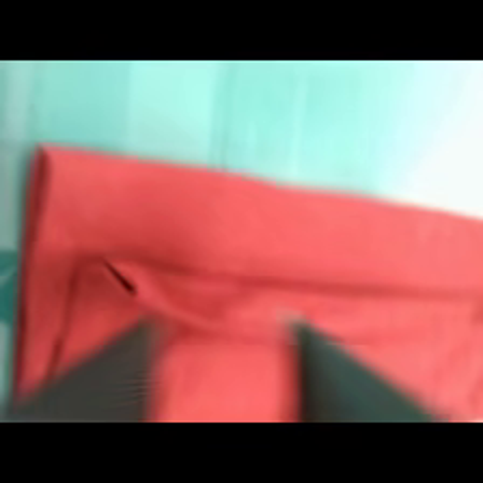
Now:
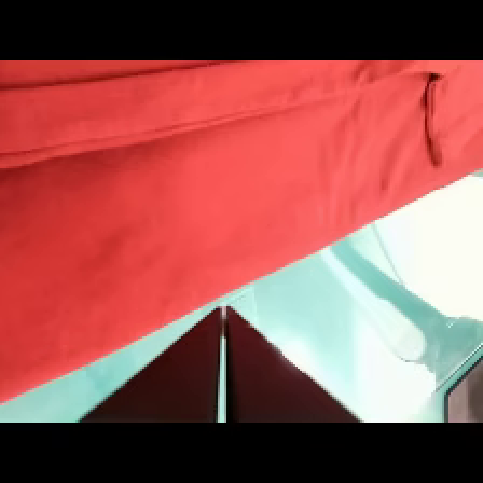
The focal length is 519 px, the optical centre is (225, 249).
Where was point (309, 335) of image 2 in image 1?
out of view
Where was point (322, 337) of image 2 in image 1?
out of view
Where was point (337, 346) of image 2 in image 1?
out of view
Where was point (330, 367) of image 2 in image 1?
out of view
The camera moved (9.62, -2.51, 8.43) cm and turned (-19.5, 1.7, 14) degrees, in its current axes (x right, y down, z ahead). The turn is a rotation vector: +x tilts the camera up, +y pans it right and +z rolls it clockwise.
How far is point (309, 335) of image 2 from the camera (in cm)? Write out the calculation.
Same point in image 1: out of view, so can't triangulate
Depth ≈ 40.5 cm
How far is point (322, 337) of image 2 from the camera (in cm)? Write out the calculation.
Same point in image 1: out of view, so can't triangulate
Depth ≈ 41.5 cm
